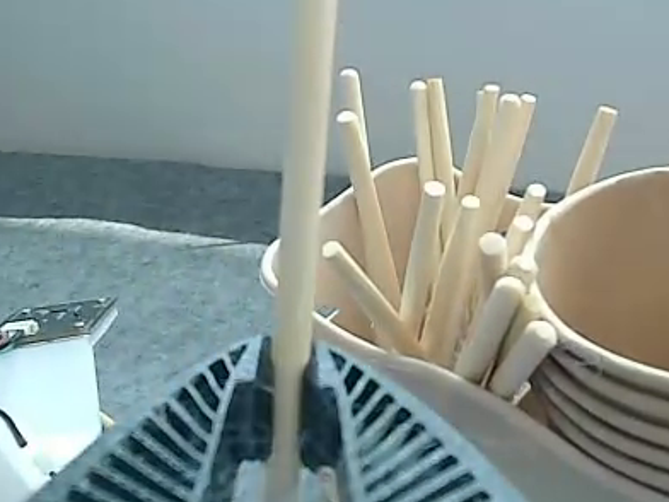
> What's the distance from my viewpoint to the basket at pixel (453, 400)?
around 17.0cm
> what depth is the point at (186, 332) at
around 43.5cm
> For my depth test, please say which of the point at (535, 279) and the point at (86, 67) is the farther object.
the point at (86, 67)
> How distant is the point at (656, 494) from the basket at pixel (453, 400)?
around 4.4cm
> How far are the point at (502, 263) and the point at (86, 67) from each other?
around 50.4cm
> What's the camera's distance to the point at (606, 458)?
around 14.6cm
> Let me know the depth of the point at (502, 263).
around 15.2cm
